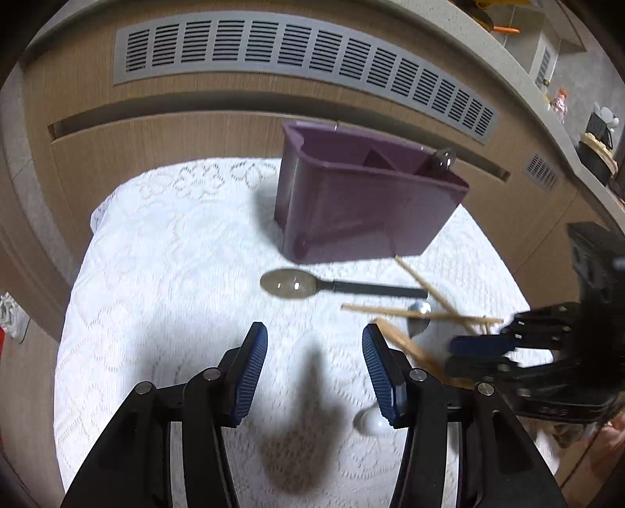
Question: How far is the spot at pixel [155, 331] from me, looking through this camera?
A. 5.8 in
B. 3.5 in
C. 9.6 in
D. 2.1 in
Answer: A

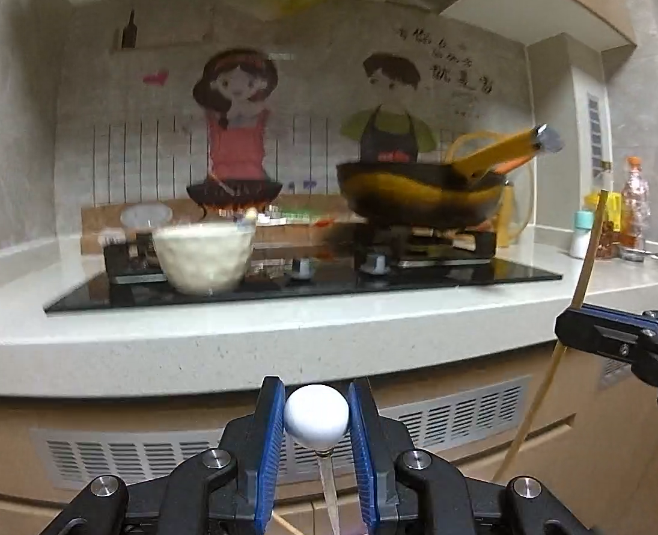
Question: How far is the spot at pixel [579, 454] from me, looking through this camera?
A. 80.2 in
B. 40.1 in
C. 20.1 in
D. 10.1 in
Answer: C

